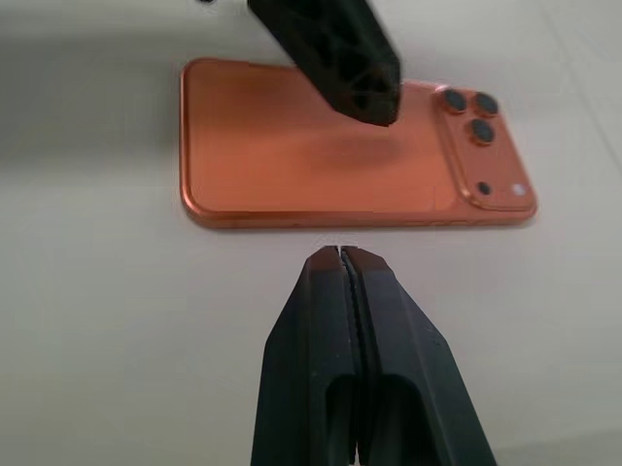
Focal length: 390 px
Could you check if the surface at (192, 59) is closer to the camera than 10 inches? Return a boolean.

True

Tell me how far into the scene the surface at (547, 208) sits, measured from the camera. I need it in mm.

194 millimeters

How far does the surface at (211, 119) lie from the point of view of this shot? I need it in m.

0.15 meters

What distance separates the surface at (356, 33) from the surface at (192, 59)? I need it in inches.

3 inches

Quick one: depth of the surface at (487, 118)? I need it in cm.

19 centimeters

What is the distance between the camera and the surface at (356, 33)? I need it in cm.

12 centimeters

